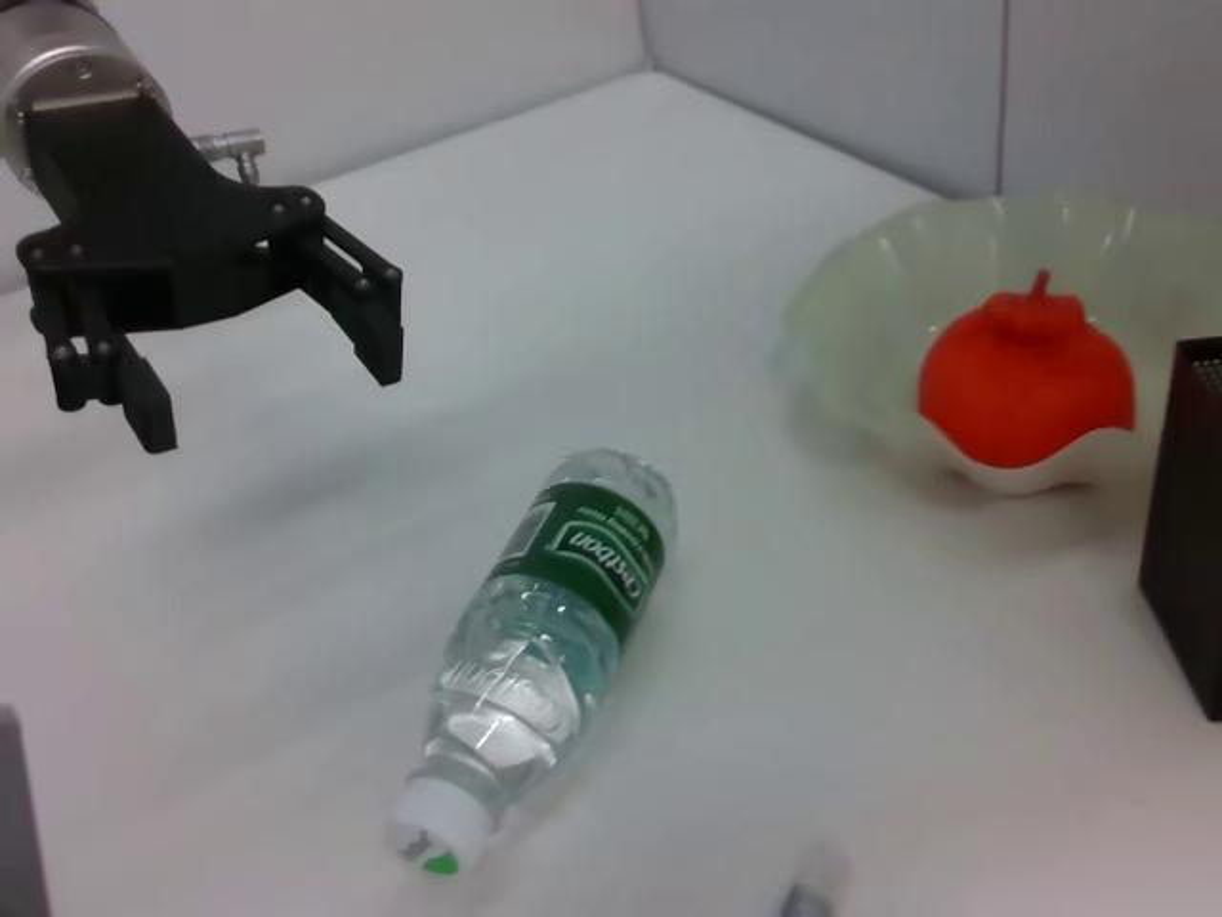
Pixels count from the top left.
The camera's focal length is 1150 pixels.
How long is the bottle at [545, 629], as best you can tell? Answer in m. -> The maximum extent of the bottle at [545, 629] is roughly 0.174 m.
How much jaw opening does the bottle at [545, 629] require? Answer in m. -> The physical width of the bottle at [545, 629] comes out to 0.058 m.
How far off is the bottle at [545, 629] from whoever took this picture? Answer in m. -> The camera depth at the bottle at [545, 629] is 0.404 m.
